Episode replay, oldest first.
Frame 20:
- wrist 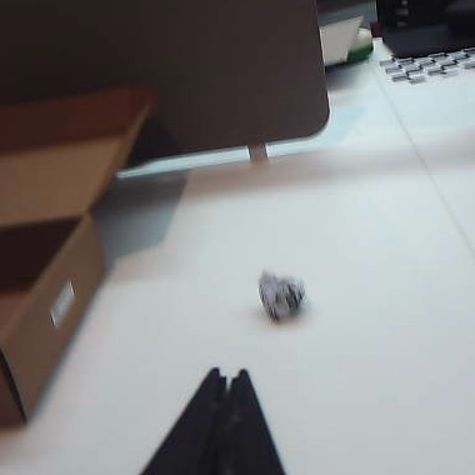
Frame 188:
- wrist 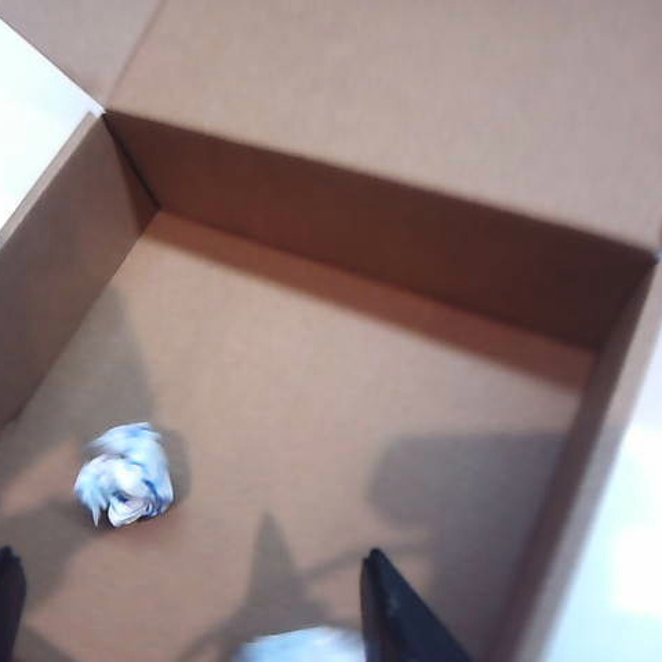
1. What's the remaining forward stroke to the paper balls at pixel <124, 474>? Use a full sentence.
In the pointing direction, the distance still to close between the jaws and the paper balls at pixel <124, 474> is 9.7 cm.
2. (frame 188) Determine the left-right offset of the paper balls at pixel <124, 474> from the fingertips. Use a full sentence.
The off-center distance of the paper balls at pixel <124, 474> from the gripper centerline is 3.8 cm left.
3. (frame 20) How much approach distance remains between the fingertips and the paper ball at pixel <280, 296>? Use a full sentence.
Measured along the approach axis, the fingertips are short of the paper ball at pixel <280, 296> by 25.4 cm.
